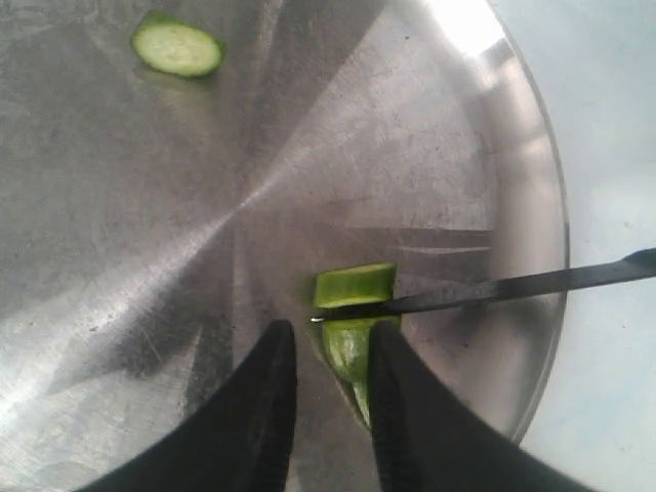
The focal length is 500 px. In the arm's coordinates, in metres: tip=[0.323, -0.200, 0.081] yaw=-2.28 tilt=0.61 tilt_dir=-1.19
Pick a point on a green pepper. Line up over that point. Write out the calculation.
Green pepper: at (354, 327)
Spot straight below the gripper: (284, 343)
Offset right in the picture ≈ 0.018 m
Offset up in the picture ≈ 0.006 m
Picture right, in the arm's axes = (cos(yaw), sin(yaw)) = (cos(-2.28), sin(-2.28)) = (-0.651, -0.759)
Picture up, in the arm's axes = (-sin(yaw), cos(yaw)) = (0.759, -0.651)
Move = offset right * picture right + offset up * picture up = 0.018 * (-0.651, -0.759) + 0.006 * (0.759, -0.651) = (-0.007, -0.018) m
Goal = tip + move = (0.323, -0.200) + (-0.007, -0.018) = (0.316, -0.218) m
Length of the move = sqrt((-0.007)^2 + (-0.018)^2) = 0.019 m
Lined up before the move (within 0.02 m)? 0.019 < 0.02, so yes
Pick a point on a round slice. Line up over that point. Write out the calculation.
Round slice: at (175, 46)
Spot straight below the gripper: (284, 343)
Offset right in the picture ≈ -0.040 m
Offset up in the picture ≈ 0.092 m
Picture right, in the arm's axes = (cos(yaw), sin(yaw)) = (cos(-2.28), sin(-2.28)) = (-0.651, -0.759)
Picture up, in the arm's axes = (-sin(yaw), cos(yaw)) = (0.759, -0.651)
Move = offset right * picture right + offset up * picture up = -0.040 * (-0.651, -0.759) + 0.092 * (0.759, -0.651) = (0.096, -0.030) m
Goal = tip + move = (0.323, -0.200) + (0.096, -0.030) = (0.419, -0.230) m
Length of the move = sqrt(0.096^2 + (-0.030)^2) = 0.101 m
Lined up before the move (within 0.02 m)? 0.101 >= 0.02, so no
